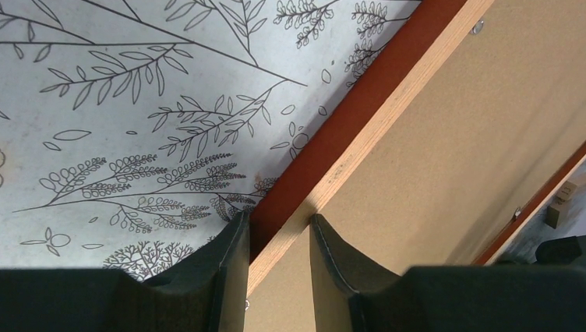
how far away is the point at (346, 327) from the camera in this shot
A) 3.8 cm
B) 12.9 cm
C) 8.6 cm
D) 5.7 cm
D

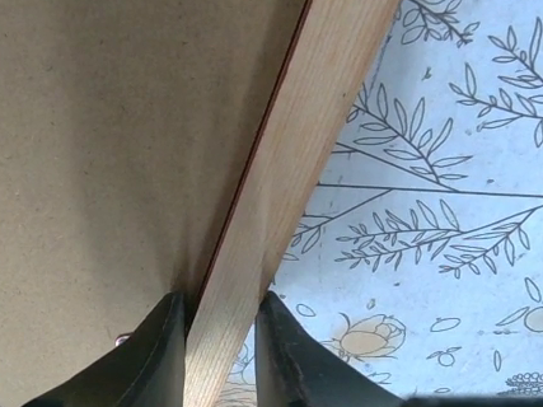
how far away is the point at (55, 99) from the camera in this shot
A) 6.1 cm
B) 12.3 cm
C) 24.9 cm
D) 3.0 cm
B

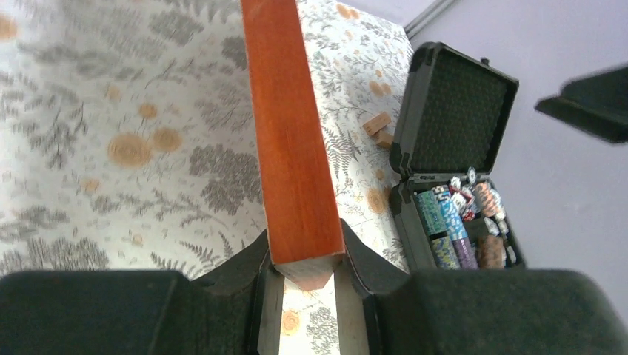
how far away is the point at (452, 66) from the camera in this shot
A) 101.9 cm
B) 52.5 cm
B

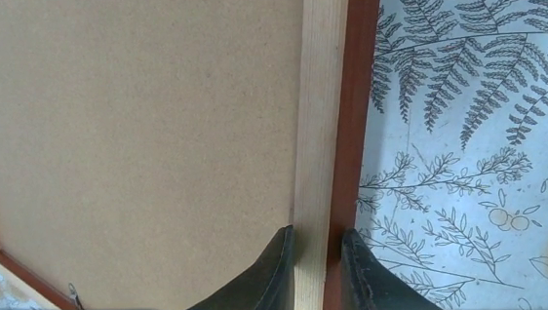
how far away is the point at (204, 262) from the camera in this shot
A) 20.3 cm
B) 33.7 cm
A

